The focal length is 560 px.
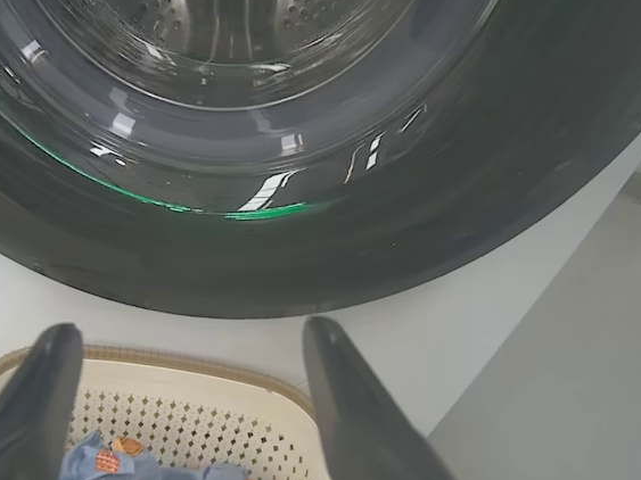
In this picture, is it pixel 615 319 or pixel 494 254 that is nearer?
pixel 494 254

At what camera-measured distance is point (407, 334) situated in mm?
477

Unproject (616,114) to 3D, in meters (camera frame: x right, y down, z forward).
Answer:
(0.148, -0.064, 0.317)

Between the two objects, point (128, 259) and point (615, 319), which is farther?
point (615, 319)

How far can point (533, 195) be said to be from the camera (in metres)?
0.348

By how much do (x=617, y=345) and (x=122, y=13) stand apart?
0.827m

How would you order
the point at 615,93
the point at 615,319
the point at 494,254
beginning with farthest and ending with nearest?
the point at 615,319, the point at 494,254, the point at 615,93

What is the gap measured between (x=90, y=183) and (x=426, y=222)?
20.5cm

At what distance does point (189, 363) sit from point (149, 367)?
3.3 centimetres

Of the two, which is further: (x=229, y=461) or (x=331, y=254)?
(x=229, y=461)

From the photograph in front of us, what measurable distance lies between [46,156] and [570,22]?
290 mm

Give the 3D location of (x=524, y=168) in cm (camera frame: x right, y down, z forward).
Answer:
(11.2, -3.9, 34.1)

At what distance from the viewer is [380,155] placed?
13.84 inches

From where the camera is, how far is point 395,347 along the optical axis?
0.487 meters

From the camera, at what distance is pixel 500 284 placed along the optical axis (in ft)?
1.491

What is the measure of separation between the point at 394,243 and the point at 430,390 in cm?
21.6

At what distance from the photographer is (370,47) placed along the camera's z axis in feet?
1.164

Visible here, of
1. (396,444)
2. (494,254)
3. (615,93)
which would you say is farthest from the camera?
(494,254)

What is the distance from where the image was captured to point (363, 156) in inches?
13.94

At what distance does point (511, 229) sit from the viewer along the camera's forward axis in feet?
1.174

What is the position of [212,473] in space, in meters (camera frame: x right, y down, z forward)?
(-0.087, 0.191, 0.451)

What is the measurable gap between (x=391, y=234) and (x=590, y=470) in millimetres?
480

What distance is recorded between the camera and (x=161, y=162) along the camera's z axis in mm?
351
